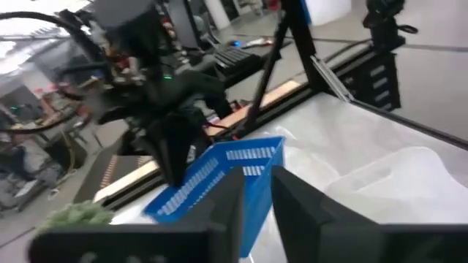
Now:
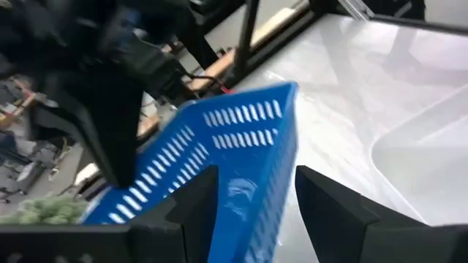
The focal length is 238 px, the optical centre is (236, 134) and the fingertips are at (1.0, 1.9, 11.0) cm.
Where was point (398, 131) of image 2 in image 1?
[346, 179]
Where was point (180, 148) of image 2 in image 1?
[208, 171]
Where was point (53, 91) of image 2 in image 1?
[150, 128]
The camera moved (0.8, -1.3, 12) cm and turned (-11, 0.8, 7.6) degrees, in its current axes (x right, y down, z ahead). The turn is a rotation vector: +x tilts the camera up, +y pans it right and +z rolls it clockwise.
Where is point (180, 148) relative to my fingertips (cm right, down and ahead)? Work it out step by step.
In image 1: (208, 171)
Lens distortion: small
Without the rotation = (208, 171) rotated by (11, -0.8, -7.6) degrees = (207, 129)
Disparity in x = 207 − 180 = 27 px
Pixels from centre = 207 − 236 = -29 px
Depth = (focal length × move right − pixels from centre × move ahead) ÷ disparity = (238 × 0.8 − (-29) × 12) ÷ 27 = (190.4 − (-348)) ÷ 27 = 538.4 ÷ 27 = 19.9 cm
Right of the camera = (x − centre x) × depth ÷ focal length = (180 − 236) × 19.9 ÷ 238 = -4.7 cm
Down from the camera = (y − centre y) × depth ÷ focal length = (148 − 134) × 19.9 ÷ 238 = 1.2 cm
From the fingertips = (right, down, depth) − fingertips = (-4.7, 1.2, 19.9) − (1.0, 1.9, 11.0) = (-5.7, -0.7, 8.9) cm
Between the fingers? no
